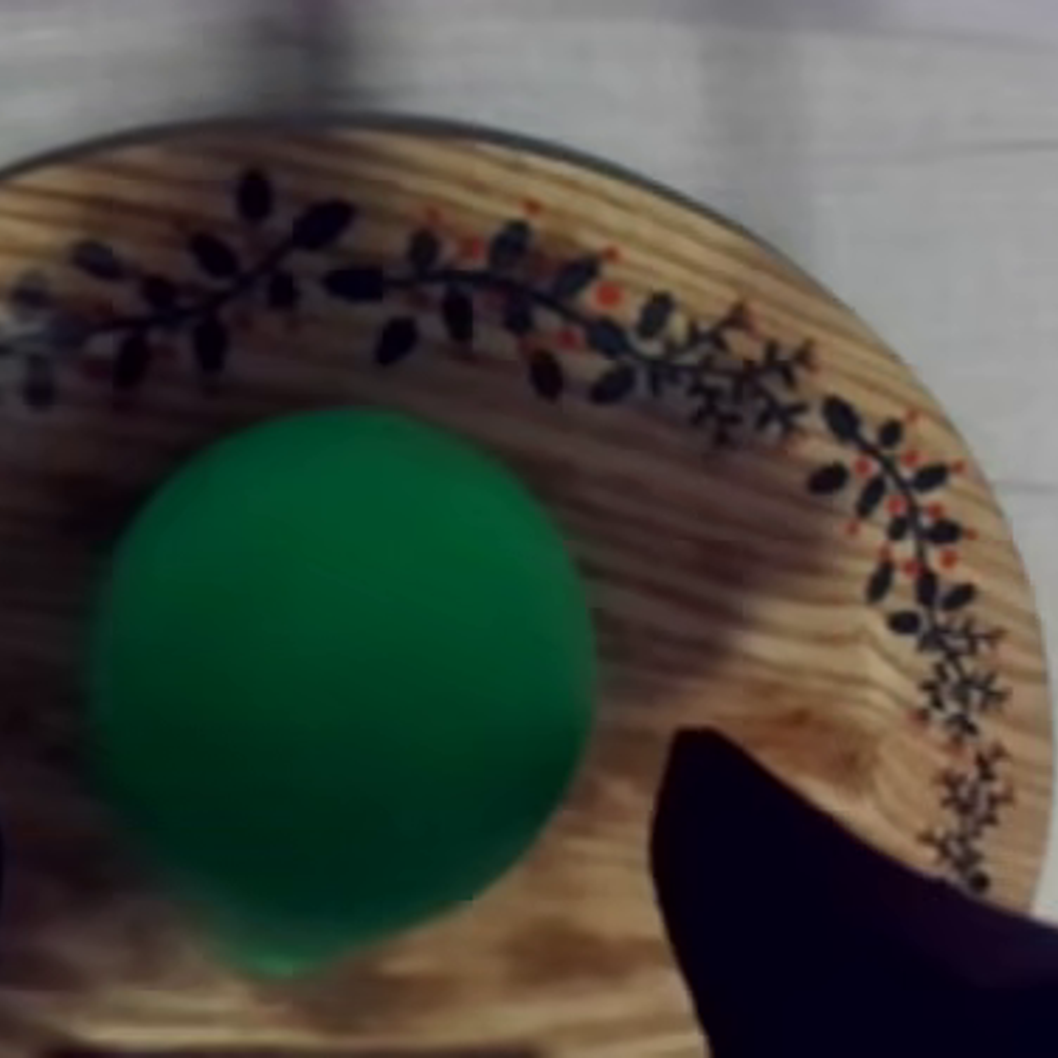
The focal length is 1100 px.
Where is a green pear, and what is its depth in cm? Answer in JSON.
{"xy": [336, 676], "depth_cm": 11.2}
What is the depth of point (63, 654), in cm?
16.2
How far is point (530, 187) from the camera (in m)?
0.146
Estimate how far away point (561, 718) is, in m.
0.119
